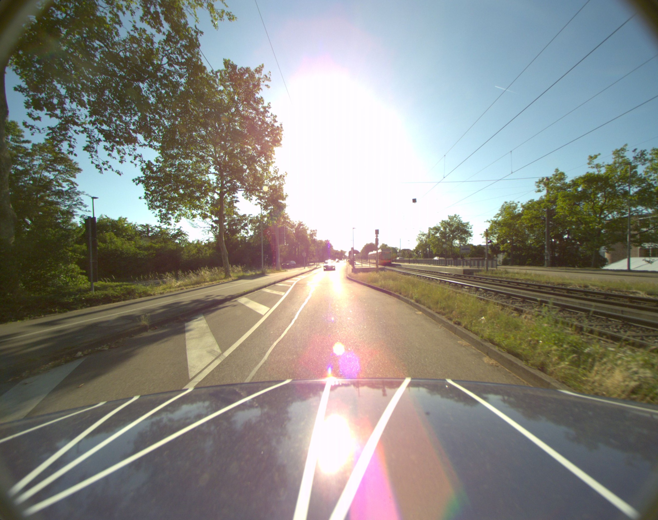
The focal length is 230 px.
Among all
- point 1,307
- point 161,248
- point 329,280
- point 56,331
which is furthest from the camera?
point 161,248

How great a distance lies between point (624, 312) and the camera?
18.2 ft

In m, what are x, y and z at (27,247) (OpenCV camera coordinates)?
(-8.70, -0.43, 6.65)

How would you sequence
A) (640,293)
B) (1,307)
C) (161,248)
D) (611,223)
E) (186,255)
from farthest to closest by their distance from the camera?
(186,255)
(161,248)
(611,223)
(640,293)
(1,307)

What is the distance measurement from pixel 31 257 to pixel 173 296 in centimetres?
451

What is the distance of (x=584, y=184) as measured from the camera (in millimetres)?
22785

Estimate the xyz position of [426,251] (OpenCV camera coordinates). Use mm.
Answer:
(31643, -3626, 76294)

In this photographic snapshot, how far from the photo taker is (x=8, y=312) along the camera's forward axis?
239 inches

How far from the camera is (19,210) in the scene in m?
7.28

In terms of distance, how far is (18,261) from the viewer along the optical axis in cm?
626

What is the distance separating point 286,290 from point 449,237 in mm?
55095

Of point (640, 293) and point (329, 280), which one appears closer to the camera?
point (640, 293)

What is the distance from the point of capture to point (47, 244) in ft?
23.4

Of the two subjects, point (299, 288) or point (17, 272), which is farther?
point (299, 288)

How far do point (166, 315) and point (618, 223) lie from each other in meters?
41.2

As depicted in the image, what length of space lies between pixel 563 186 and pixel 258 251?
202 feet

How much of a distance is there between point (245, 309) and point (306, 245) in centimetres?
6583

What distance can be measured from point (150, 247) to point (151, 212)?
1791cm

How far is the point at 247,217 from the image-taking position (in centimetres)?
4337

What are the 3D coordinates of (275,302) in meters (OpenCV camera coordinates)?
(-2.33, 1.68, 9.83)

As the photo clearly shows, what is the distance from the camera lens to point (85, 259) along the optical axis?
8175mm

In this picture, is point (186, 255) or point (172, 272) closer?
point (172, 272)

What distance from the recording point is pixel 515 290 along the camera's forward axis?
10.0 meters
